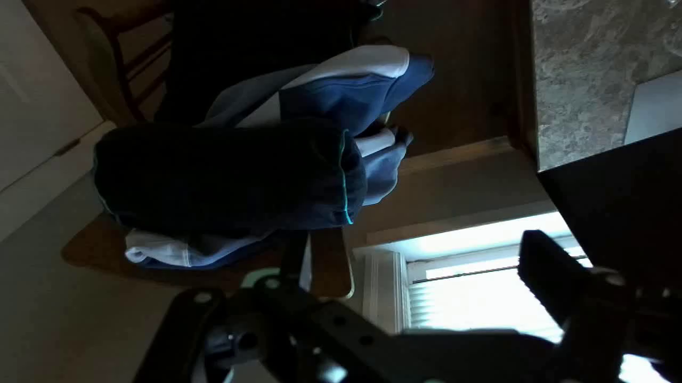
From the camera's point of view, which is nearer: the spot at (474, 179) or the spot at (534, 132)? the spot at (534, 132)
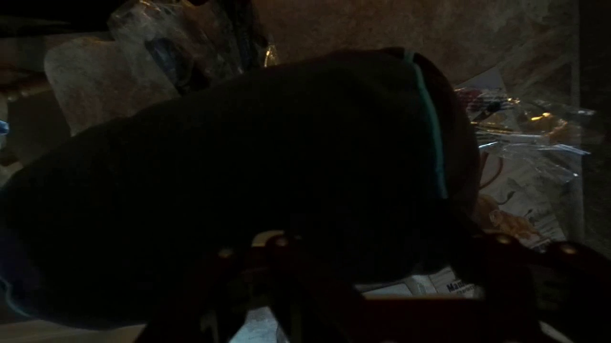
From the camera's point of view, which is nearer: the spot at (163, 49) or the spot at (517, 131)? the spot at (163, 49)
